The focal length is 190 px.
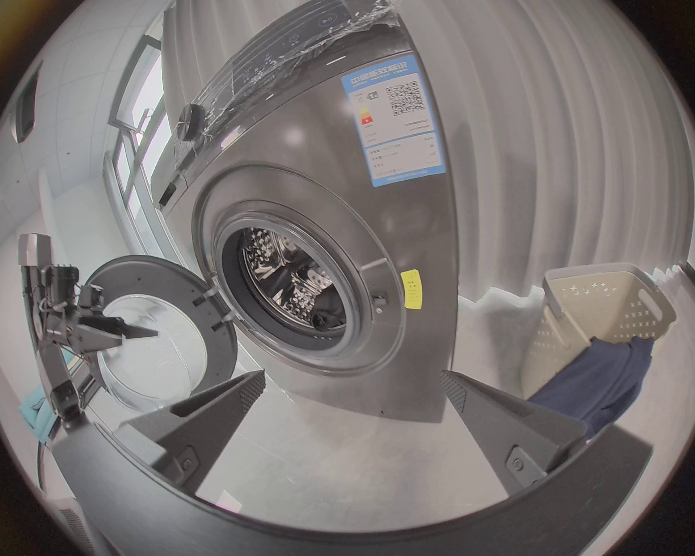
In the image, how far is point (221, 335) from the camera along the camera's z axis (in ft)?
1.311

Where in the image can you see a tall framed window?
(142, 124)

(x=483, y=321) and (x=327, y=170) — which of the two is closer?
(x=327, y=170)

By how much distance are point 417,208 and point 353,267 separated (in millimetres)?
105

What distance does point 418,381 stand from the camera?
1.018ft

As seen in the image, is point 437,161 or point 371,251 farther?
point 371,251

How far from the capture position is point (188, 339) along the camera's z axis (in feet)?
1.105

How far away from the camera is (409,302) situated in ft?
0.728

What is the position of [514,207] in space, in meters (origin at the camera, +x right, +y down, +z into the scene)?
(0.635, -0.265, 0.543)

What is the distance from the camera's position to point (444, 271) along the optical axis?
0.612ft

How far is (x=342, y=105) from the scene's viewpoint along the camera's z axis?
0.131 metres

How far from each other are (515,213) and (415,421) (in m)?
0.802

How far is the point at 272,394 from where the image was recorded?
65.8cm

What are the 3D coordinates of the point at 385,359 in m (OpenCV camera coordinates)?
(0.064, 0.141, 0.306)

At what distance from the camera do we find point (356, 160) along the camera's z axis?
0.516 feet

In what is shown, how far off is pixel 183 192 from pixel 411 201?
38.7 cm

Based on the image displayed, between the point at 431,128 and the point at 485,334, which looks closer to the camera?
the point at 431,128

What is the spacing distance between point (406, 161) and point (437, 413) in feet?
1.689
